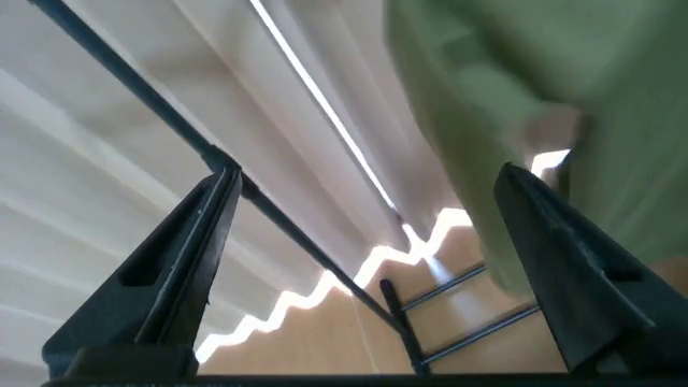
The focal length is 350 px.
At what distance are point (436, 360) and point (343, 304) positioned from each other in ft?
1.045

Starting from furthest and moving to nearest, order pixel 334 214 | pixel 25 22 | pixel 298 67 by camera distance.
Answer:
pixel 334 214
pixel 298 67
pixel 25 22

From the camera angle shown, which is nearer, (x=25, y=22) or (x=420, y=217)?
(x=25, y=22)

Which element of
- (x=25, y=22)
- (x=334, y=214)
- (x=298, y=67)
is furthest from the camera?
(x=334, y=214)

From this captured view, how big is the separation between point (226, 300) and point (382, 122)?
671mm

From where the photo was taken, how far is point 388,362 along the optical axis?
3.079 ft

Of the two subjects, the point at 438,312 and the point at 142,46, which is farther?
the point at 438,312

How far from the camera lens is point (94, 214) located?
0.680 metres

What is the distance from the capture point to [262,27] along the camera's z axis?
1.773 feet

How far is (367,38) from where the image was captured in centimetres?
60.5

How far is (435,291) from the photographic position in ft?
3.209

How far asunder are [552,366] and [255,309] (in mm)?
796

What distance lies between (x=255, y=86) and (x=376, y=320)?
73.6cm

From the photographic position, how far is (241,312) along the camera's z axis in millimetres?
1055

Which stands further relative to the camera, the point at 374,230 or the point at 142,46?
the point at 374,230

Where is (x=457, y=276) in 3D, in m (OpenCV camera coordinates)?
(0.327, 0.233, 0.978)

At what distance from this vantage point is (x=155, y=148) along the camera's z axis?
1.998 ft

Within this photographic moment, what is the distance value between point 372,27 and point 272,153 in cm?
30.0

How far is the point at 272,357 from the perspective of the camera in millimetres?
1103

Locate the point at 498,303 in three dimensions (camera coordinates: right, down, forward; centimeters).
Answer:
(40.8, 28.5, 90.2)

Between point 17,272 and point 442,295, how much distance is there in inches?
39.40

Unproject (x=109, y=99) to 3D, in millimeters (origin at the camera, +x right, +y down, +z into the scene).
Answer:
(-359, -147, 537)

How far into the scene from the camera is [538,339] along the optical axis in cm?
82.5
